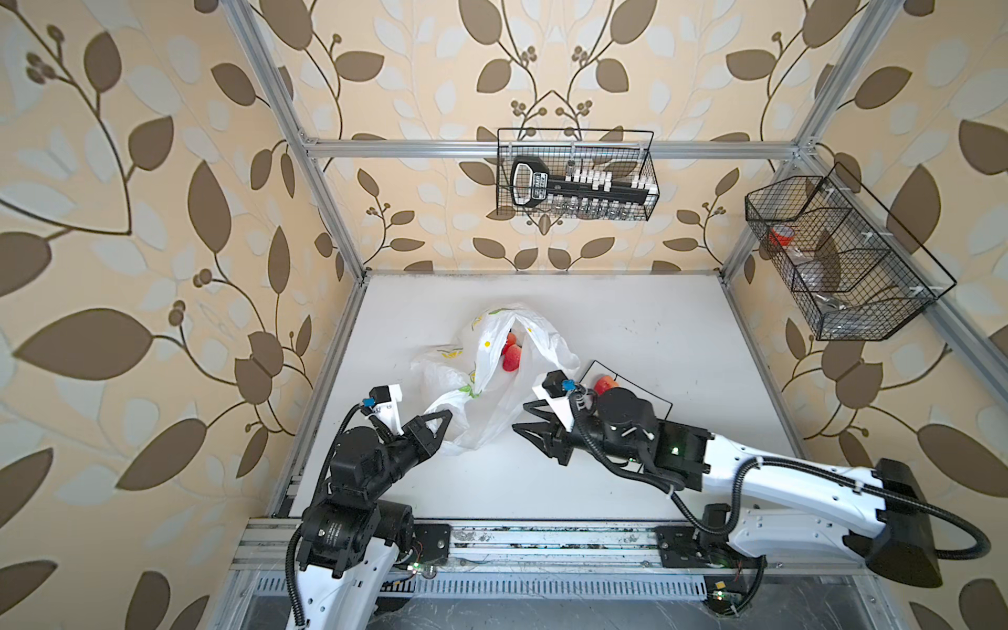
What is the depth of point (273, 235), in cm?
86.2
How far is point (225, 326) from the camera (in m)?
0.720
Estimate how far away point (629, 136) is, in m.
0.925
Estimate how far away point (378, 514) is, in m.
0.546
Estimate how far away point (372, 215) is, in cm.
111.3
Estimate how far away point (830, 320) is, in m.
0.655
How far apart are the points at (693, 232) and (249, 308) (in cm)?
114.4
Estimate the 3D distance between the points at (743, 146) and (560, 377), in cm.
77.6
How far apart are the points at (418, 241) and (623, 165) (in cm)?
62.7
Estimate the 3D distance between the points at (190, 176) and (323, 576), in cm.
65.7
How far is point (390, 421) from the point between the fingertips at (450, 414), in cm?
11.3
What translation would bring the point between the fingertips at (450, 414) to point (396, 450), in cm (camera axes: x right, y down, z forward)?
-6.6, 2.8, -10.8
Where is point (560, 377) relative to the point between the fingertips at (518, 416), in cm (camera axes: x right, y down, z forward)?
6.1, -8.3, -9.6
